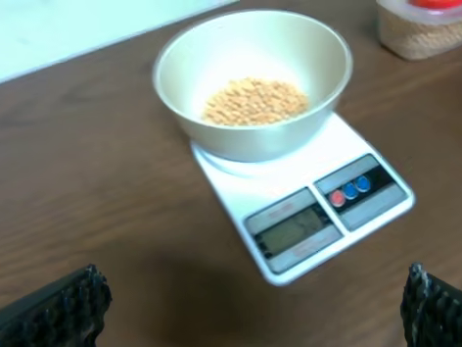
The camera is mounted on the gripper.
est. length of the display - 2.1 in.
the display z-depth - 10.5 in.
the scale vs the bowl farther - The bowl.
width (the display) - 0.8 in.
